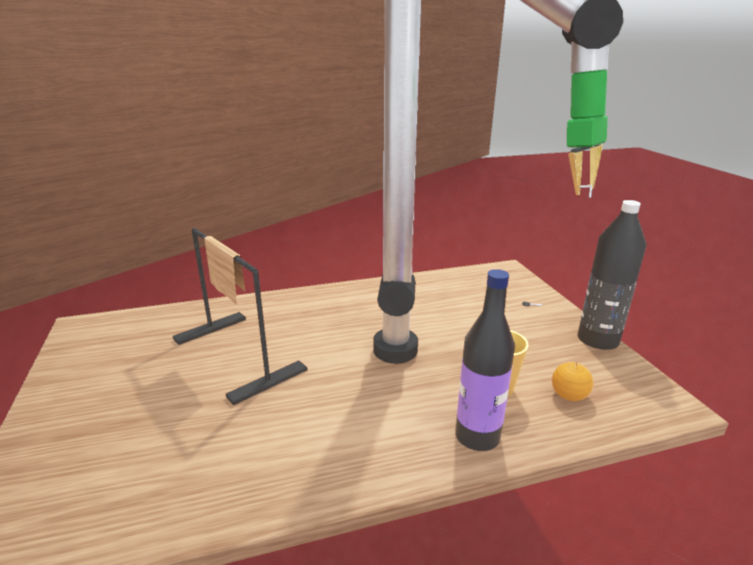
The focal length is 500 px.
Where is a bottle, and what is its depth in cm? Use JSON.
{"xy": [486, 370], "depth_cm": 74.0}
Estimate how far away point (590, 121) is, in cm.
79.8
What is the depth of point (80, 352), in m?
1.05
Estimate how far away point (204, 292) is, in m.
1.08
